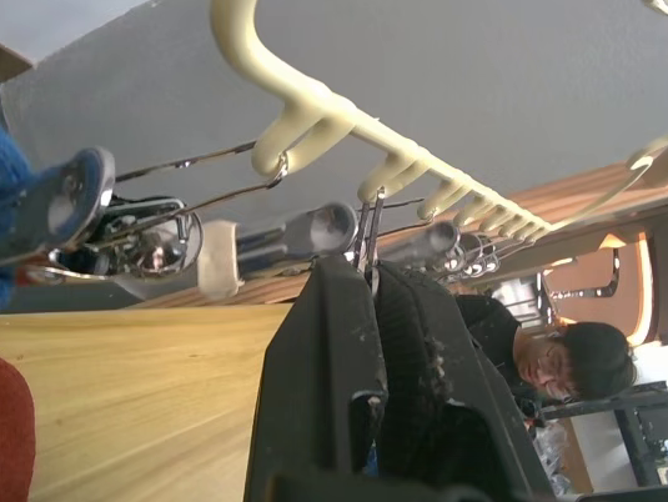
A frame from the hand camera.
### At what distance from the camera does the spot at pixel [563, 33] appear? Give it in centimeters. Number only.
54.4

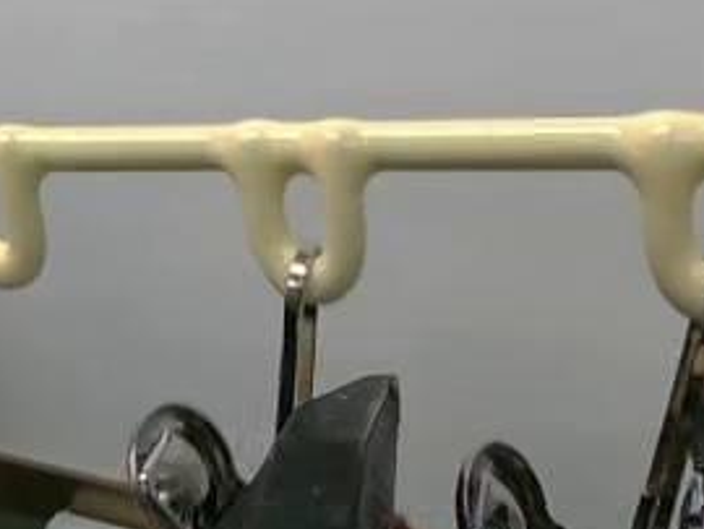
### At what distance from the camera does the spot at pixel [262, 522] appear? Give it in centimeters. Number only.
7.5

